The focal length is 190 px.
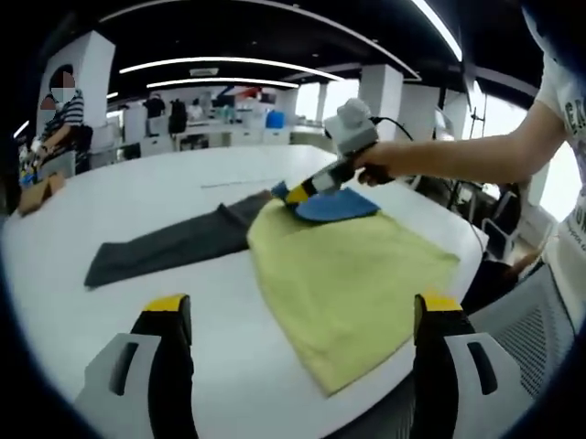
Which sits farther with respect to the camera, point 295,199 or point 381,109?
point 381,109

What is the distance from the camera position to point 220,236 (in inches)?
12.17

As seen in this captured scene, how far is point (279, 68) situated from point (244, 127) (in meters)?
3.984

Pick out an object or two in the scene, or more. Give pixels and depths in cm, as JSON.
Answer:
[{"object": "yellow cloth garment", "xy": [343, 283], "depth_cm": 25.2}]

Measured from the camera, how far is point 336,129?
267 mm

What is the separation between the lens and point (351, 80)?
4.280 metres

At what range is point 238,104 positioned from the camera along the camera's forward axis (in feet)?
17.009

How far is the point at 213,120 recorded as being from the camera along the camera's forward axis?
496.3cm

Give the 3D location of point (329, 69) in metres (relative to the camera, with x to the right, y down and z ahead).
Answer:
(0.759, -3.968, 4.160)

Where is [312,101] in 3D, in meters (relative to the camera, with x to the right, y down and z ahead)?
(0.356, -3.531, 5.288)

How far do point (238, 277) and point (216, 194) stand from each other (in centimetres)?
28.9

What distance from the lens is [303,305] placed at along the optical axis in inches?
8.51

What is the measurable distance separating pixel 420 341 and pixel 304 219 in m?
0.332

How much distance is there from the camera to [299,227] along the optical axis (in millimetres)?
365

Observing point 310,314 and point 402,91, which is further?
point 402,91

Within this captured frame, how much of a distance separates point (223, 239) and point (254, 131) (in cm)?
227.4

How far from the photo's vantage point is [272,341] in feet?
0.565
